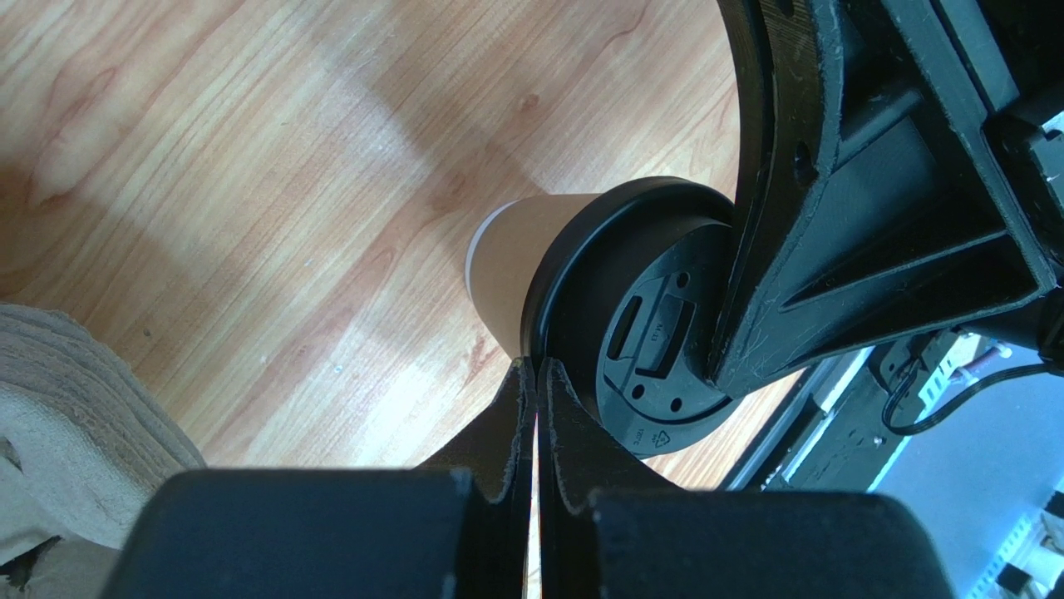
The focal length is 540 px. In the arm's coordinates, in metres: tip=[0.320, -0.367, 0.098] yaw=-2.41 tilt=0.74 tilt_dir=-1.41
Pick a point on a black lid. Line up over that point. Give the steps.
Black lid: pixel (637, 324)
Spot straight below the gripper: (493, 337)
Gap right in the picture: about 0.022 m
Gap up in the picture: about 0.015 m
Picture right, in the arm's axes = (cos(yaw), sin(yaw)) = (cos(-2.41), sin(-2.41)) = (-0.744, -0.668)
Picture up, in the arm's axes = (-sin(yaw), cos(yaw)) = (0.668, -0.744)
Move = gap right * picture right + gap up * picture up = 0.022 * (-0.744, -0.668) + 0.015 * (0.668, -0.744) = (-0.006, -0.026) m
New position = tip + move = (0.320, -0.367) + (-0.006, -0.026) = (0.314, -0.393) m
Length of the move = sqrt((-0.006)^2 + (-0.026)^2) = 0.027 m
Lined up already (within 0.02 m)? 0.027 >= 0.02, so no
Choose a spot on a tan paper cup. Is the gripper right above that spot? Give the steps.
Tan paper cup: pixel (519, 249)
Spot straight below the gripper: (493, 337)
Gap right in the picture: about 0.010 m
Gap up in the picture: about 0.029 m
Picture right, in the arm's axes = (cos(yaw), sin(yaw)) = (cos(-2.41), sin(-2.41)) = (-0.744, -0.668)
Picture up, in the arm's axes = (-sin(yaw), cos(yaw)) = (0.668, -0.744)
Move = gap right * picture right + gap up * picture up = 0.010 * (-0.744, -0.668) + 0.029 * (0.668, -0.744) = (0.012, -0.028) m
New position = tip + move = (0.320, -0.367) + (0.012, -0.028) = (0.332, -0.395) m
Length of the move = sqrt(0.012^2 + (-0.028)^2) = 0.030 m
Lined up (within 0.02 m)? 0.030 >= 0.02, so no
